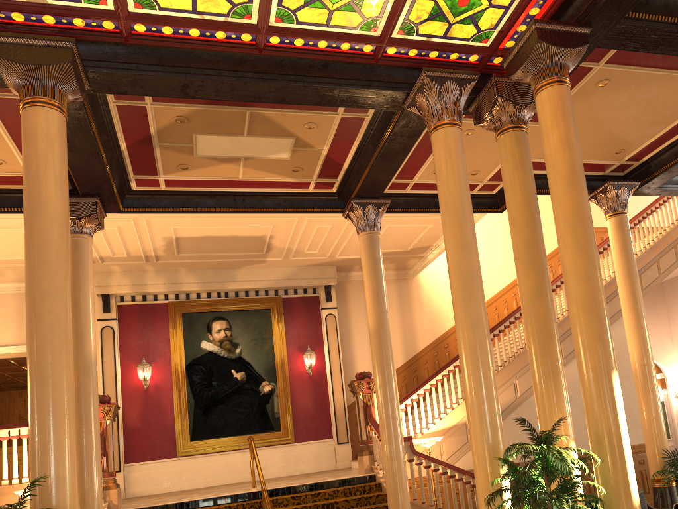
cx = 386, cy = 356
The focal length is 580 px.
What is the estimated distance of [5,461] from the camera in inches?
332

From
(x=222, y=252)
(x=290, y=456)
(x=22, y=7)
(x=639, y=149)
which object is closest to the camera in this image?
(x=22, y=7)

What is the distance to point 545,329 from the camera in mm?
6160

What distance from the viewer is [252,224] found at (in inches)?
422

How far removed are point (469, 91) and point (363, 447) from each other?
5909 millimetres

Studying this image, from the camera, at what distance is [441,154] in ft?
20.4

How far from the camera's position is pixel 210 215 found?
33.1 feet

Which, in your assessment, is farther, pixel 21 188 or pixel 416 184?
pixel 416 184

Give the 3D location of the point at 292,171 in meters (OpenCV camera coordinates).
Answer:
(-1.42, -2.77, 8.63)

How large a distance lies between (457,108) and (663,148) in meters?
4.92

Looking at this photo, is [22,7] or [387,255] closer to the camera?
[22,7]

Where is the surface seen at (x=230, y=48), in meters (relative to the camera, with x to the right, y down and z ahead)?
(-1.60, -3.10, 5.79)

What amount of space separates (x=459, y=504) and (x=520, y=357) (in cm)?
303

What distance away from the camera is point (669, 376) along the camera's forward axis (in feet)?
55.4

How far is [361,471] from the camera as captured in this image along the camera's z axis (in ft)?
32.8

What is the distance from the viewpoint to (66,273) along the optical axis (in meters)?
4.96

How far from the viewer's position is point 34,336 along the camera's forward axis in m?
4.74

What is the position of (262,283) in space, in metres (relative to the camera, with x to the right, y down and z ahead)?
(-2.82, -1.68, 13.22)

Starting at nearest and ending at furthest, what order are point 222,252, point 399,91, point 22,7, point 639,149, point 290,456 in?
point 22,7 → point 399,91 → point 639,149 → point 222,252 → point 290,456

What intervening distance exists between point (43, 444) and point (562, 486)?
174 inches

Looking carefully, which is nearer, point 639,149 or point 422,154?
point 422,154

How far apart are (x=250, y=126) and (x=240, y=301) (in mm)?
6425

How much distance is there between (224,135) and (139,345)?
6643mm
